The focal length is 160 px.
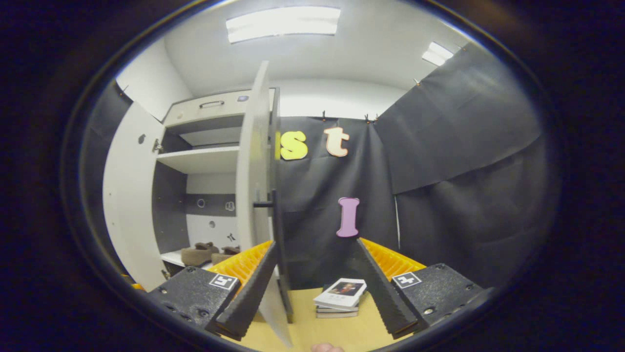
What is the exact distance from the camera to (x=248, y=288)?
65 mm

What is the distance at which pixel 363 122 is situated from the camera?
1.193m

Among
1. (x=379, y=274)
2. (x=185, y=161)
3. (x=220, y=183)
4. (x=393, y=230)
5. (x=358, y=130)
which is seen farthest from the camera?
(x=358, y=130)

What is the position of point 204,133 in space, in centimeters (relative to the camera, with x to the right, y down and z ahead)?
(-50.8, -24.9, 57.2)

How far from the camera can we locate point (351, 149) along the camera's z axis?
3.679 feet

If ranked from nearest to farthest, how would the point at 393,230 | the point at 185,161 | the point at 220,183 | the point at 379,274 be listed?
1. the point at 379,274
2. the point at 185,161
3. the point at 220,183
4. the point at 393,230

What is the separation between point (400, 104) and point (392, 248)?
3.819 ft

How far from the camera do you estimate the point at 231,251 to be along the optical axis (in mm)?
430

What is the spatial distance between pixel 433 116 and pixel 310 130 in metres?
0.888

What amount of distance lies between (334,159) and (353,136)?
0.933 ft

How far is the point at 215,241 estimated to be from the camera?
23.18 inches

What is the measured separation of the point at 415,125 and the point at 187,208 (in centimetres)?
141.7

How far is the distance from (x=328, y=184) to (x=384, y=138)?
59.9cm

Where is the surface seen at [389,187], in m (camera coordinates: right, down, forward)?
(0.534, 0.059, 1.005)

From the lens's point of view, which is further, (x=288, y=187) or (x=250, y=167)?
(x=288, y=187)

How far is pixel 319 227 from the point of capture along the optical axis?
952 mm

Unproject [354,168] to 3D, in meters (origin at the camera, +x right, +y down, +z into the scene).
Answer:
(0.288, -0.092, 1.068)

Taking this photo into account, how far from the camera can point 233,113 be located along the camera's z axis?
0.499m

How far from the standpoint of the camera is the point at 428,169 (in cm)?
71.1

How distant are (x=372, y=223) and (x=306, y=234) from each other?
17.81 inches

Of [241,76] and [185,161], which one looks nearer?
[185,161]

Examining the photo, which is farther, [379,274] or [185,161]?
[185,161]

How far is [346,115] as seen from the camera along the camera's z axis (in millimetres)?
1246
